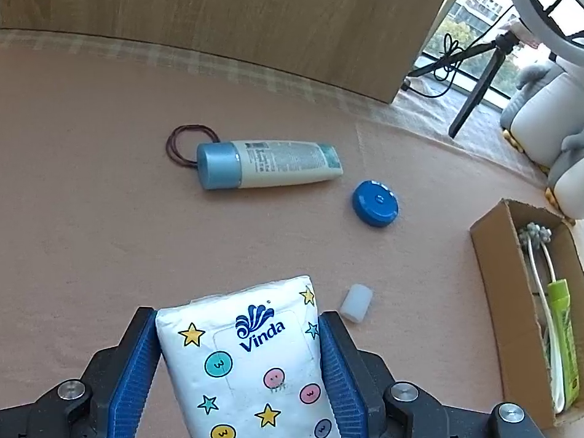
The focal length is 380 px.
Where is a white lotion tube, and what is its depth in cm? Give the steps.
Position in the image: (227, 165)
Edge pixels: (268, 140), (270, 185)
Apparent span = √((270 - 268)² + (185 - 140)²) = 45 px
Real span ≈ 4.0 cm
Distance from the camera = focal length × real span / apparent span = 380 × 4.0 / 45 = 33.8 cm
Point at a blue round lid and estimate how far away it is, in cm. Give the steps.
Position in the image: (377, 207)
Edge pixels: (357, 186), (392, 221)
Apparent span = √((392 - 357)² + (221 - 186)²) = 49 px
Real span ≈ 4.8 cm
Distance from the camera = focal length × real span / apparent span = 380 × 4.8 / 49 = 37.2 cm
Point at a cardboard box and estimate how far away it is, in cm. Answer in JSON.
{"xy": [514, 307], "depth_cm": 30.1}
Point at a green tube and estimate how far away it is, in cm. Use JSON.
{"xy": [559, 296], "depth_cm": 30.4}
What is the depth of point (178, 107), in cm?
36.8
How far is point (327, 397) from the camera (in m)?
0.105
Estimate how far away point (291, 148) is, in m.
0.337
